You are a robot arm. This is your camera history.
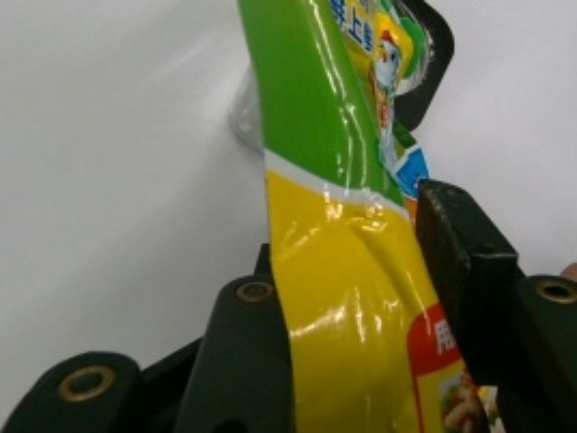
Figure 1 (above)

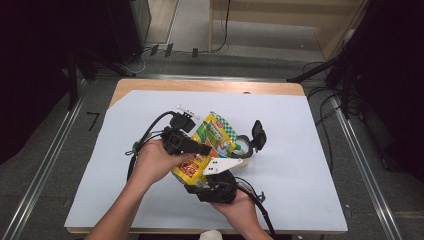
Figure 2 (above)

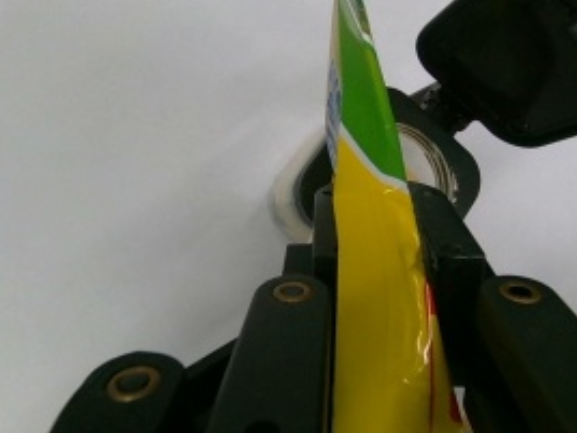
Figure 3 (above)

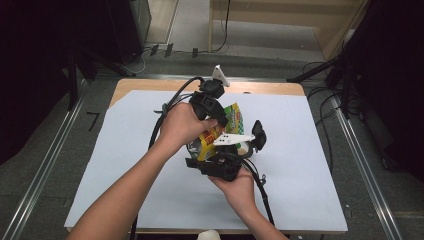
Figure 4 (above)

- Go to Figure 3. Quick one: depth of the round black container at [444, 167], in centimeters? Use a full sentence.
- The scene depth at the round black container at [444, 167] is 21.2 cm.
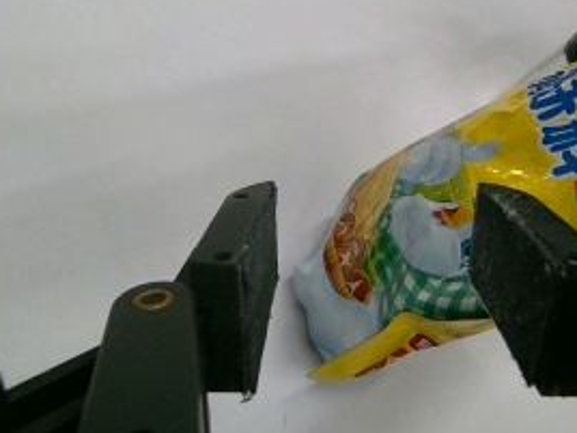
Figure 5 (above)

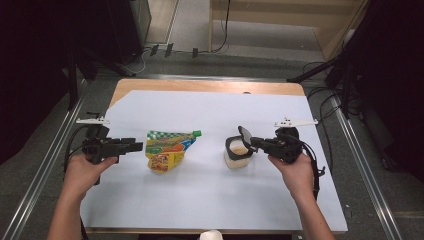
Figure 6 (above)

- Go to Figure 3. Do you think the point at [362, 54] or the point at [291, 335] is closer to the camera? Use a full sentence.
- Between the point at [362, 54] and the point at [291, 335], the one more in the foreground is the point at [291, 335].
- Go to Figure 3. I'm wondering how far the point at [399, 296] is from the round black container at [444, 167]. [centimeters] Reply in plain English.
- Straight-line distance, the round black container at [444, 167] to the point at [399, 296]: 14.6 cm.
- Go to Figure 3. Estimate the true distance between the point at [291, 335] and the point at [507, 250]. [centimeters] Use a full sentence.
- The point at [507, 250] lies at a distance from the point at [291, 335] of about 28.5 cm.
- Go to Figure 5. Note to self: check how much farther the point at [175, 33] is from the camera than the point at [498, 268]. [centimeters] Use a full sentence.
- The camera's distance to the point at [175, 33] is greater than its distance to the point at [498, 268] by 15.7 cm.
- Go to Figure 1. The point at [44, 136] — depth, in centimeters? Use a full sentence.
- The image puts the point at [44, 136] at a depth of 22.2 cm.
